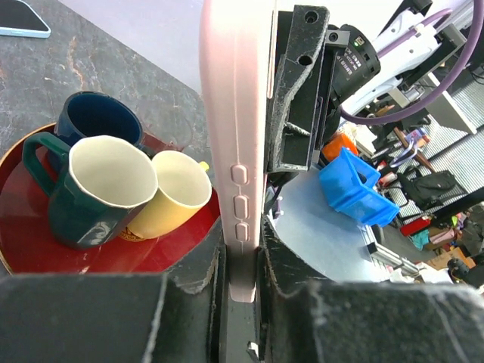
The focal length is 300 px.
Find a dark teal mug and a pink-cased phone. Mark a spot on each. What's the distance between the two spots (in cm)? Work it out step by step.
Dark teal mug: pixel (107, 183), depth ≈ 29.5 cm
Pink-cased phone: pixel (237, 28), depth ≈ 5.4 cm
Difference in the image plane ≈ 14.1 cm
Depth difference = 29.5 − 5.4 = 24.1 cm
Straight-line distance = √(difference in the image plane² + depth difference²) = √(14.1² + 24.1²) = 27.9 cm
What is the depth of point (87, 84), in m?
0.484
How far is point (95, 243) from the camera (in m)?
0.309
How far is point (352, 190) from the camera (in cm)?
78.0
